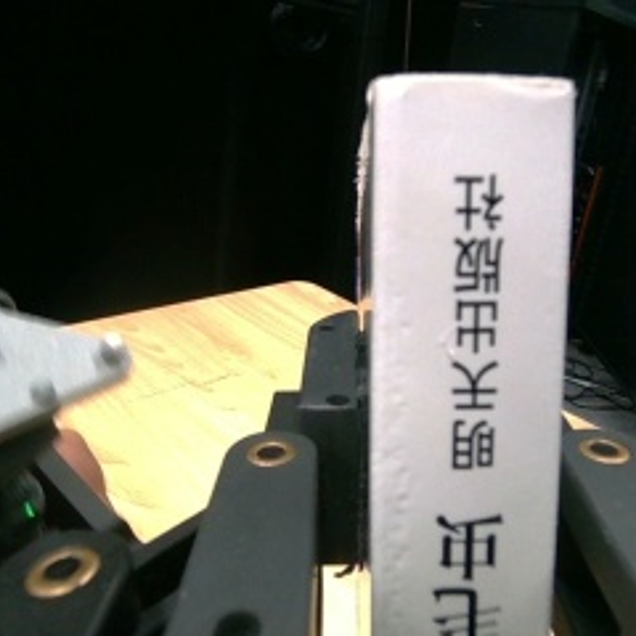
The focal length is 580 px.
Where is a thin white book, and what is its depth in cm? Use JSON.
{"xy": [465, 184], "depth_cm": 5.4}
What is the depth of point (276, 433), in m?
0.075
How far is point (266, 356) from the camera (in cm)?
53.8
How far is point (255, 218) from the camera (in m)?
1.468
